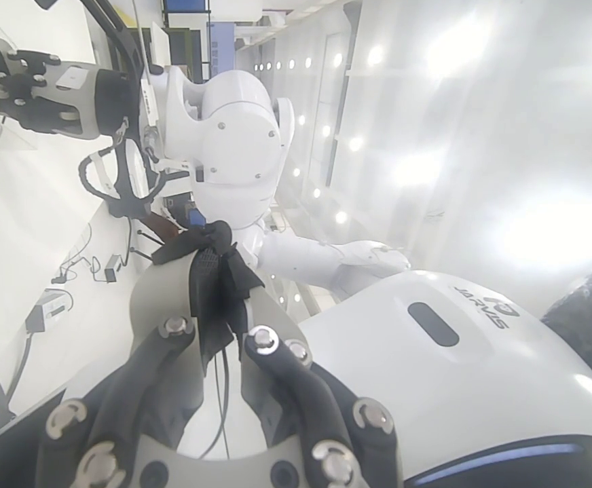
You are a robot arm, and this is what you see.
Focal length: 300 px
The distance between the lens and point [544, 39] is 356 cm.
Relative to the camera, point [116, 112] sits at a depth of 25 cm.
Point [544, 39] lies at a distance from point [326, 387] of about 453 cm.
Point [106, 430] sits 5 cm from the camera.
